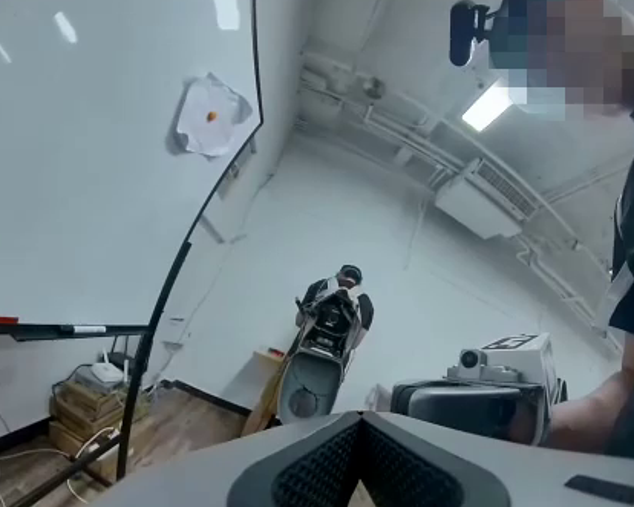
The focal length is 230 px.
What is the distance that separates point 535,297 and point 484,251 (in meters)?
1.278

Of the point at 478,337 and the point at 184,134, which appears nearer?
the point at 184,134

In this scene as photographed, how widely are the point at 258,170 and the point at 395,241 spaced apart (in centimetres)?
159.7

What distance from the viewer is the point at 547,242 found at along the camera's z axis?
2.234 m

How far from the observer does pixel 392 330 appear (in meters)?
2.218

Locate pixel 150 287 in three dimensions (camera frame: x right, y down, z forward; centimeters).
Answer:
(-52.4, 8.7, 66.6)

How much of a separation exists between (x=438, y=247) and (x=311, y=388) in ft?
7.287

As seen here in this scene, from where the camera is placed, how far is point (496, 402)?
10.7 cm

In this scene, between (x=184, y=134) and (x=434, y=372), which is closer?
(x=184, y=134)

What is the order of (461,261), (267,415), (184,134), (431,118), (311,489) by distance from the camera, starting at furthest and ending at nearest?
1. (461,261)
2. (431,118)
3. (267,415)
4. (184,134)
5. (311,489)

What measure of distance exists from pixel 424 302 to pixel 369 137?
194.4 centimetres

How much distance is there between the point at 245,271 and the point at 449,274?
7.408 ft

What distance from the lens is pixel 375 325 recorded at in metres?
2.213

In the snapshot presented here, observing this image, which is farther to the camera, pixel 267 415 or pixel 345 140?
pixel 345 140

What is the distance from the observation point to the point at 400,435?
67 mm

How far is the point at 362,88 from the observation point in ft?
5.662

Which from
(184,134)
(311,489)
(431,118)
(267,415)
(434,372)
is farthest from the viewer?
(434,372)

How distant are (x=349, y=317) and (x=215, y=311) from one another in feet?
4.658

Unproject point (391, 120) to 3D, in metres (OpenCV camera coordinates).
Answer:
(0.676, -1.332, 2.102)

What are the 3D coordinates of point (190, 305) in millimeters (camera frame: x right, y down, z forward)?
(-1137, 428, 1957)

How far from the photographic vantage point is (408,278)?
238.9cm

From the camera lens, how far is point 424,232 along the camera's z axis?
8.378 ft

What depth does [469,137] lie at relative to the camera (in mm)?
1702
